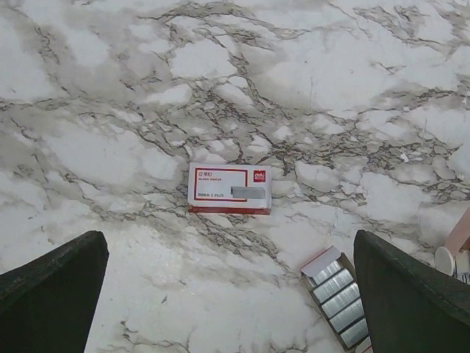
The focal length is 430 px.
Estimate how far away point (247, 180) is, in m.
0.35
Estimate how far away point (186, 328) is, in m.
0.34
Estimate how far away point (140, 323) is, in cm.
33.9
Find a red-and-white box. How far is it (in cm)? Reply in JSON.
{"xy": [229, 188], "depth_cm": 35.1}
